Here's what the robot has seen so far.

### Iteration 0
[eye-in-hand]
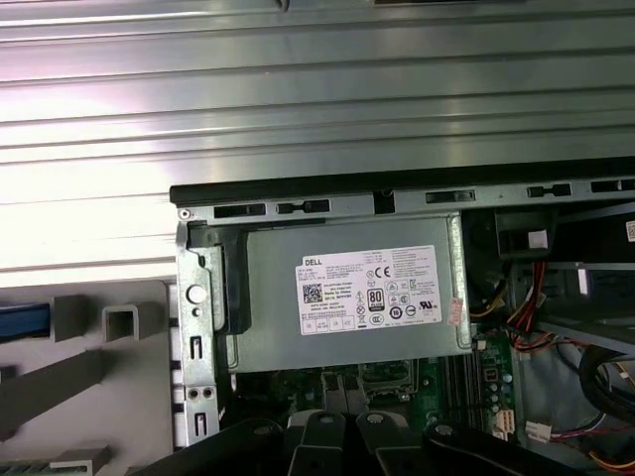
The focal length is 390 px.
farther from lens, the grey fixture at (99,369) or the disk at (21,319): The grey fixture.
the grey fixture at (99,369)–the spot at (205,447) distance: 318 mm.
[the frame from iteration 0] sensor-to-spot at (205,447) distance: 94 mm.
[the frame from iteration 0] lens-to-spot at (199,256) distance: 199 mm.

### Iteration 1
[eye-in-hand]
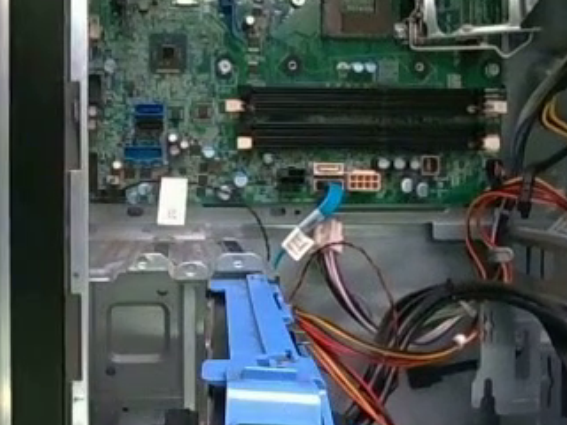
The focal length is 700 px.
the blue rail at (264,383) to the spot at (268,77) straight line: 293 mm.
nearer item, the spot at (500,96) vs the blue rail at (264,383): The blue rail at (264,383).
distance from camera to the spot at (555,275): 375 mm.
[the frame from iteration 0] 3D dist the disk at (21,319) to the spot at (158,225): 129 mm.
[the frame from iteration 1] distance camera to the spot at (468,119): 419 mm.
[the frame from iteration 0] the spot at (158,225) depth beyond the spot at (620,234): 127 mm.
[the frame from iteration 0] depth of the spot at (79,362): 326 mm.
